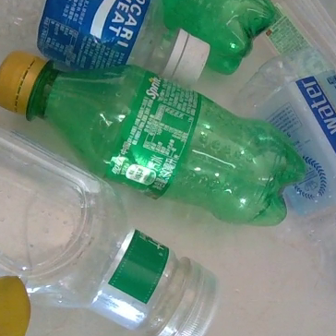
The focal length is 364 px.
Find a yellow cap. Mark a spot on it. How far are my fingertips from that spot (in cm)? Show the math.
Where the fingertips would meet: at (208, 294), depth ≈ 9.4 cm
Yellow cap: at (16, 83), depth ≈ 16.6 cm
Ahead = object depth - fingertip depth = 16.6 - 9.4 = 7.2 cm
Right of the fingertips ≈ -8.8 cm
Down from the fingertips ≈ -7.0 cm
Total distance = sqrt(ahead^2 + right^2 + down^2) = sqrt(7.2^2 + (-8.8)^2 + (-7.0)^2) = 13.4 cm
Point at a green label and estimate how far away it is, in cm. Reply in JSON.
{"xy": [137, 275], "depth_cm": 15.1}
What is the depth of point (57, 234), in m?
0.138
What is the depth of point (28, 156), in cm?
14.4
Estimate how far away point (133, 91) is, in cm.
16.8
